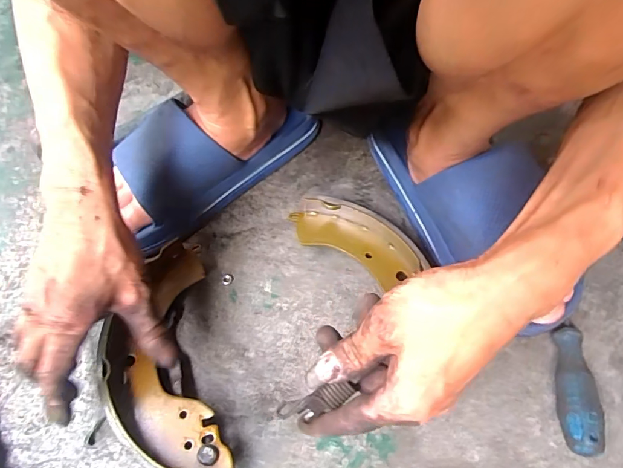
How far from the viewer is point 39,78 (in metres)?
0.31

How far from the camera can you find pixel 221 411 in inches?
13.36

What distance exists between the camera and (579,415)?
308 millimetres

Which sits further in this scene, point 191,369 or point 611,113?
point 191,369

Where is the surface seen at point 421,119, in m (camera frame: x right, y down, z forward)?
(0.094, -0.098, 0.380)

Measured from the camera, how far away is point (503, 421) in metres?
0.33

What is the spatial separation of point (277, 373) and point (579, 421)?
22.7 cm

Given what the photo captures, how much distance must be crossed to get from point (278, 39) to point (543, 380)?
0.33m

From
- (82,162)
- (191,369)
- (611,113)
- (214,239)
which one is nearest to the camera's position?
(611,113)

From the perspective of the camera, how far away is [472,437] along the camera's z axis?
0.33 m

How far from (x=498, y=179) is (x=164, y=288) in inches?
12.19

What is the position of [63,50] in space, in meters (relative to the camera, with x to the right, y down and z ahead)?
(-0.178, -0.131, 0.306)

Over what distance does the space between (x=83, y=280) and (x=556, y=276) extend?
0.29 metres

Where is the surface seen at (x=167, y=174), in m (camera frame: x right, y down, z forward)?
(-0.136, -0.055, 0.398)

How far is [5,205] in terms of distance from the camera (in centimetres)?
46.6

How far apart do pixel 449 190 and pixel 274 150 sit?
0.19m

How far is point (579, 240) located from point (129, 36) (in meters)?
0.29

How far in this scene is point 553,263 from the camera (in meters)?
0.22

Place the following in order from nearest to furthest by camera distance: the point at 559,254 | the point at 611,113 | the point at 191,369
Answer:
the point at 559,254, the point at 611,113, the point at 191,369

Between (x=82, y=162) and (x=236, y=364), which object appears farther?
(x=236, y=364)

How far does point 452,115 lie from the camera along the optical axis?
0.33 meters

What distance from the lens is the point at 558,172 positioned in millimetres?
261

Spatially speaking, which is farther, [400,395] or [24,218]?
[24,218]
